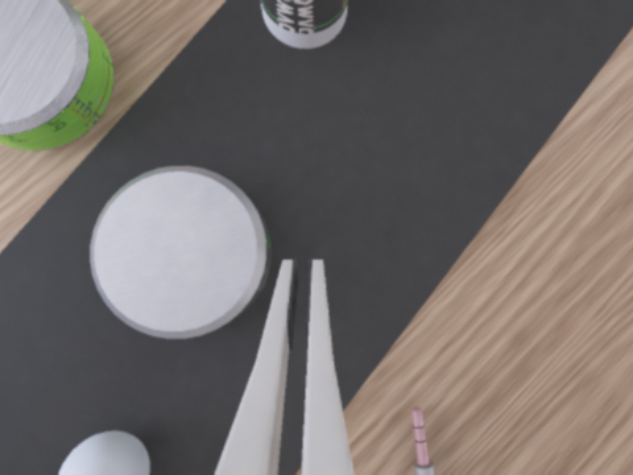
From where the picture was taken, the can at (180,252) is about 19.7 centimetres away.
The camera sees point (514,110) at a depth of 24.2 centimetres.
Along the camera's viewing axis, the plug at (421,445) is 21.8 centimetres out.
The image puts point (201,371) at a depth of 22.7 centimetres.
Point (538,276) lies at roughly 23.6 centimetres from the camera.
